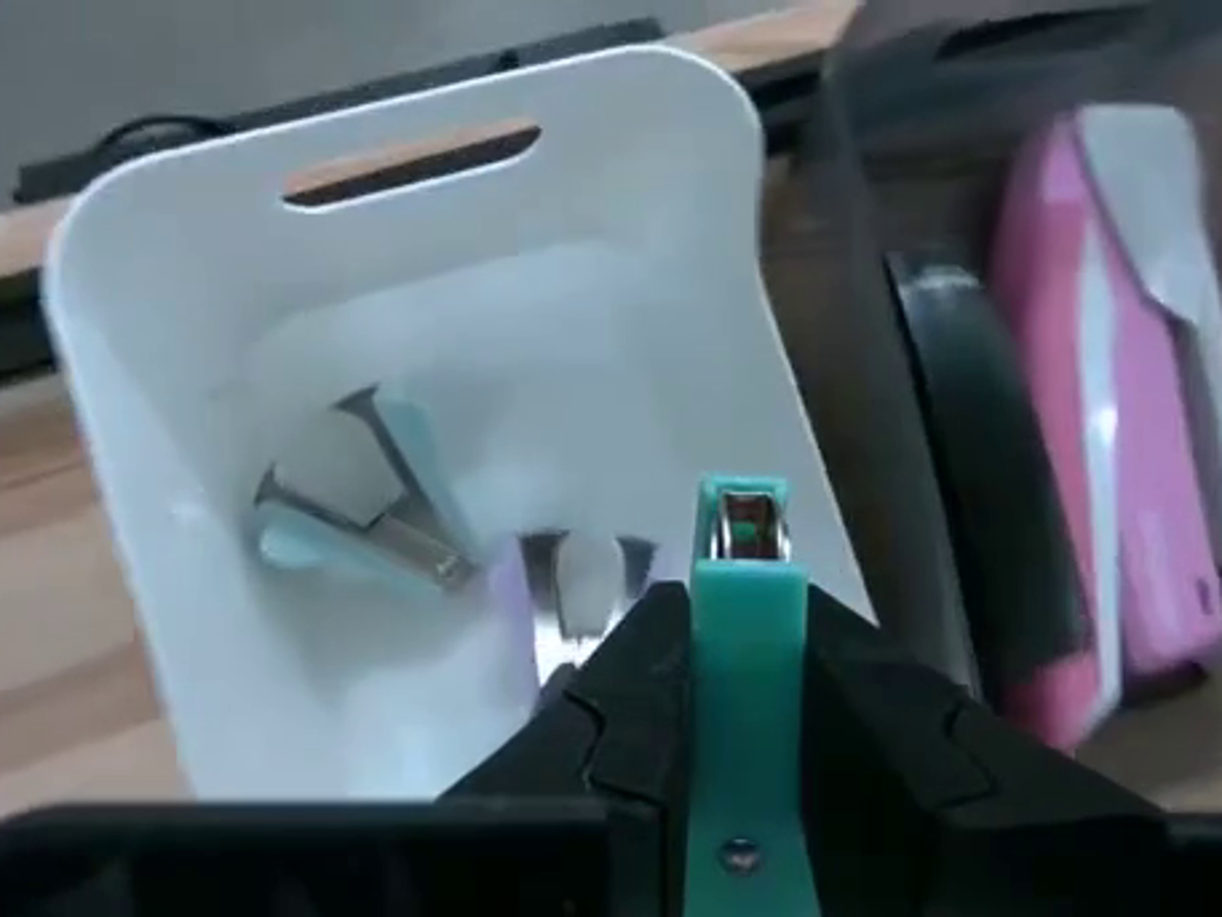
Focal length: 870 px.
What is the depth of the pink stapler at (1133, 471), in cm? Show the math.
True size ≈ 15.8 cm
Opposite edges: (1104, 108), (1150, 678)
Size in the image = √((1150 − 1104)² + (678 − 108)²) = 572 px
Distance = focal length × true size / size in the image = 870 × 15.8 / 572 = 24.0 cm
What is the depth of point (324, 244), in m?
0.201
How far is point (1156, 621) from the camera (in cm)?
23.5
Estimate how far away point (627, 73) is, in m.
0.178
